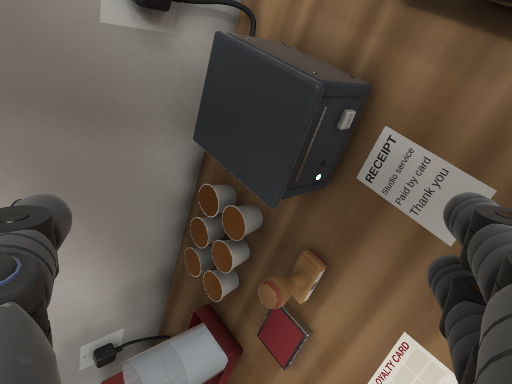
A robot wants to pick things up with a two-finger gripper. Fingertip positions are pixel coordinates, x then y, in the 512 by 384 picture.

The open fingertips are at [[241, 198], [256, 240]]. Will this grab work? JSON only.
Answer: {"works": true}

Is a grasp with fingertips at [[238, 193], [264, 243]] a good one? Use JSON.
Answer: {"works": true}

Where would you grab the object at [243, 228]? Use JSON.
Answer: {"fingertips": [[242, 194], [257, 243]]}

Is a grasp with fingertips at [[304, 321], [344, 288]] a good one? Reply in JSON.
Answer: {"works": false, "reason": "misses"}

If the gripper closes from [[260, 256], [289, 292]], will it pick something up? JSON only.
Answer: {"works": false, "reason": "finger_hits_object"}

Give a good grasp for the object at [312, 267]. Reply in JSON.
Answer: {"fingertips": [[268, 272], [300, 306]]}

